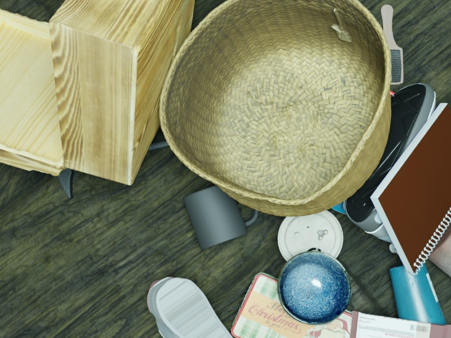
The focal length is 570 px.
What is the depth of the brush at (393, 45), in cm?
95.2
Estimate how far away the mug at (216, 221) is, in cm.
91.3
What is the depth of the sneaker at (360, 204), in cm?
91.4
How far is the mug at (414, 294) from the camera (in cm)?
92.7
